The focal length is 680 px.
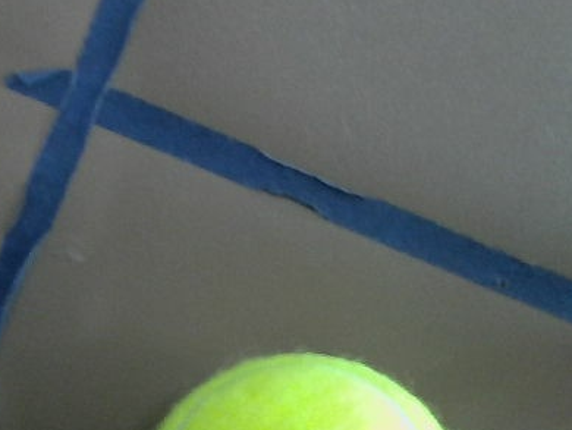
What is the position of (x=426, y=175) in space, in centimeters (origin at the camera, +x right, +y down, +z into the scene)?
(3.5, -1.0, 17.3)

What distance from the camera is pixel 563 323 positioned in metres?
0.179

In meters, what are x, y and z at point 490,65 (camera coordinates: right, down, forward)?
(0.051, -0.037, 0.172)

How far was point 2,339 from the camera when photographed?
0.549 feet

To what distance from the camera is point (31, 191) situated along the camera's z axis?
0.540 feet

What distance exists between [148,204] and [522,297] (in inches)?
3.81

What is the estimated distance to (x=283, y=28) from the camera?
0.166 metres

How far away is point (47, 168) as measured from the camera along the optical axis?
16.4cm

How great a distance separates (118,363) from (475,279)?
92mm

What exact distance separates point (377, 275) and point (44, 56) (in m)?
0.099

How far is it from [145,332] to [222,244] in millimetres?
29

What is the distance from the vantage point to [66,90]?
0.163m

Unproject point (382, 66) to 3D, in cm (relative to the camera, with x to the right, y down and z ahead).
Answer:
(2.4, -3.7, 16.9)

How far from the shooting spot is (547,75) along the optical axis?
173mm

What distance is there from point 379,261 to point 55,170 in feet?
0.276

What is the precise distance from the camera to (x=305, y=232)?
171 mm

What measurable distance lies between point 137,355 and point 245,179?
0.052 metres

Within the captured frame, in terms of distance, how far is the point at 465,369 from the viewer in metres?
0.177
